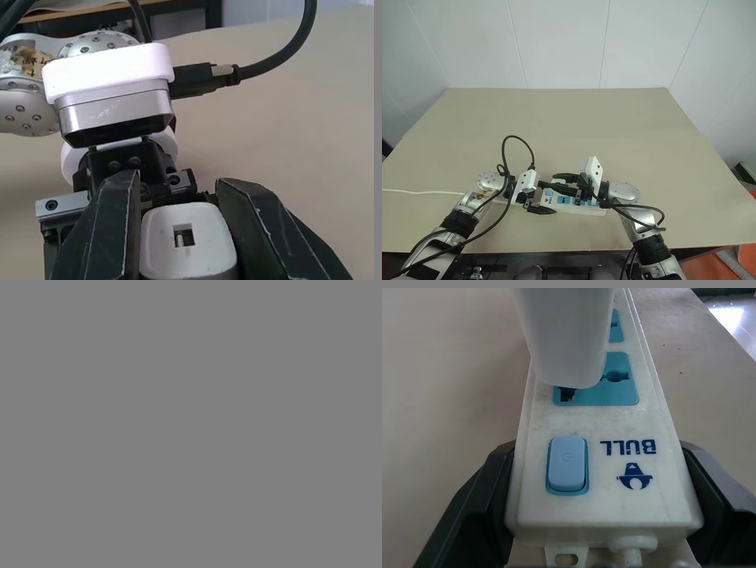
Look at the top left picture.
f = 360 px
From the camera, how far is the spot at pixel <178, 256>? ~77 millimeters
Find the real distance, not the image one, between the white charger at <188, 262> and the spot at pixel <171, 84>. ~89 millimeters
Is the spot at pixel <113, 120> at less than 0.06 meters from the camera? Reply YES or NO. NO
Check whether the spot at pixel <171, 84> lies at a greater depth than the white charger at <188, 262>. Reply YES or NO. YES
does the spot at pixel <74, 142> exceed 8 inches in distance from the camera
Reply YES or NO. NO
